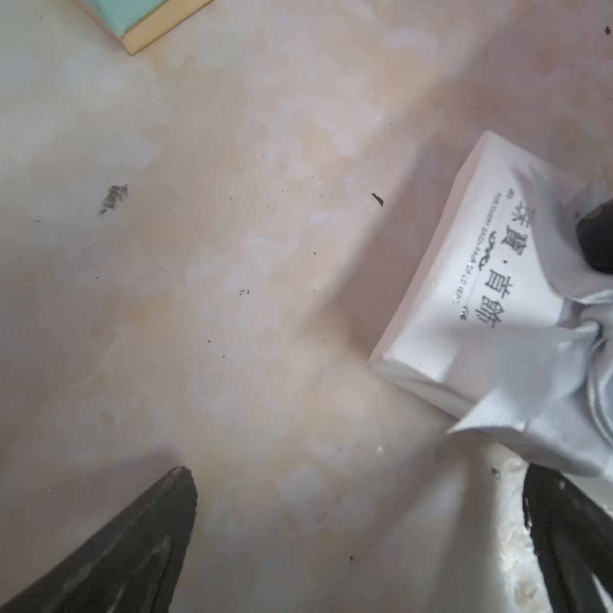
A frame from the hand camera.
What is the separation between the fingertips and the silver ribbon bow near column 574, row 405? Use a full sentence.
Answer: Right now, the silver ribbon bow near column 574, row 405 is 5.9 centimetres from the gripper tips.
